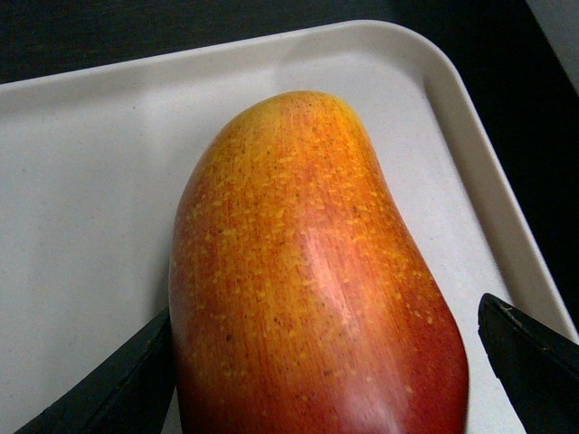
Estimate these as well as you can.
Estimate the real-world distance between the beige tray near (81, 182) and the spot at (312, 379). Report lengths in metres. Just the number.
0.109

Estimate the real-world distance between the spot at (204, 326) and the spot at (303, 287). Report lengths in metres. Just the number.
0.021

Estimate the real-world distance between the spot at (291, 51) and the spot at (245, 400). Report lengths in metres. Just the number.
0.124

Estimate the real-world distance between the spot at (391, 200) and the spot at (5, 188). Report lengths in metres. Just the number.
0.128

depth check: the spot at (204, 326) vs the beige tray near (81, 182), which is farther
beige tray near (81, 182)

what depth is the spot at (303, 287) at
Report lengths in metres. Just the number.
0.065

